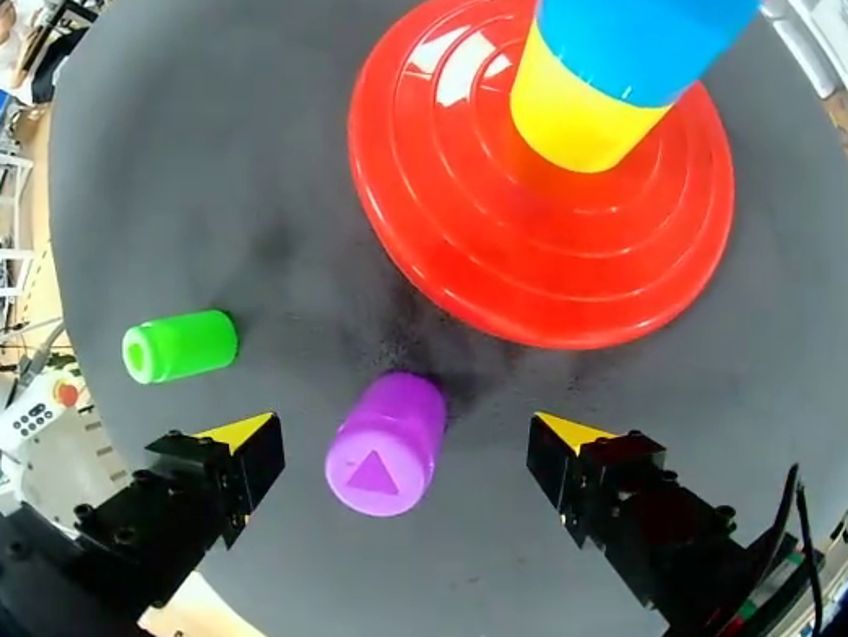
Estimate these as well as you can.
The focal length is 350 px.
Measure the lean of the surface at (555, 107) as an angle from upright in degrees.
4°

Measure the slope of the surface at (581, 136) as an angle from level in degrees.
86°

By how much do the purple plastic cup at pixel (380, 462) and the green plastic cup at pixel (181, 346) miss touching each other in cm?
7.0 cm

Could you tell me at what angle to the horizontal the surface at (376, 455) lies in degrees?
3°

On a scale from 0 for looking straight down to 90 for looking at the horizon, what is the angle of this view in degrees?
9°

